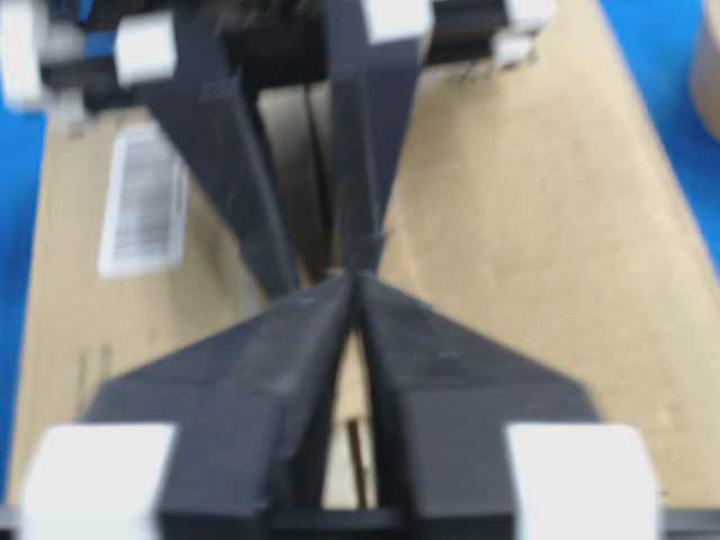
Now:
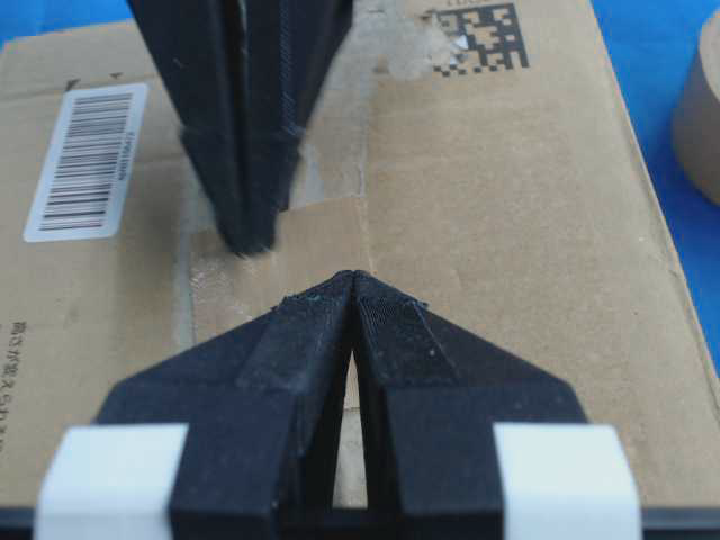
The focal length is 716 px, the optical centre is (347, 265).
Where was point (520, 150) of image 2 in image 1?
[539, 145]
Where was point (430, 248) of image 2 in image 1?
[465, 246]
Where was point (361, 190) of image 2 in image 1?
[397, 198]
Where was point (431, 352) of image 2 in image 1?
on the gripper
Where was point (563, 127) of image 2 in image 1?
[578, 119]
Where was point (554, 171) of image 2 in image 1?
[573, 162]
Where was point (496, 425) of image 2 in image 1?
on the gripper
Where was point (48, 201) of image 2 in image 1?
[115, 236]
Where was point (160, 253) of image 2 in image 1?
[222, 274]
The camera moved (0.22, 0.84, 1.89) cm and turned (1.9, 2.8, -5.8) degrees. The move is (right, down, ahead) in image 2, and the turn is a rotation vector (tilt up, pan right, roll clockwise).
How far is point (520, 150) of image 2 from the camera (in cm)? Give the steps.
Same point in image 1: (539, 145)
Lens distortion: small
Corrected for the turn = (539, 145) rotated by (-1.9, -2.8, 5.8) degrees = (511, 188)
Disparity in y = 188 - 150 = 38 px
Pixels from centre = 188 - 265 = -77 px
Depth = (focal length * move down - pixels from centre * move ahead) / disparity = (716 * 0.84 - (-77) * 1.89) / 38 = (601.44 - (-145.53)) / 38 = 746.97 / 38 = 19.7 cm
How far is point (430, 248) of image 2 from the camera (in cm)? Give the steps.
Same point in image 1: (465, 246)
Lens distortion: small
Corrected for the turn = (465, 246) rotated by (-1.9, -2.8, 5.8) degrees = (429, 280)
Disparity in y = 280 - 248 = 32 px
Pixels from centre = 280 - 265 = 15 px
Depth = (focal length * move down - pixels from centre * move ahead) / disparity = (716 * 0.84 - 15 * 1.89) / 32 = (601.44 - 28.35) / 32 = 573.09 / 32 = 17.9 cm
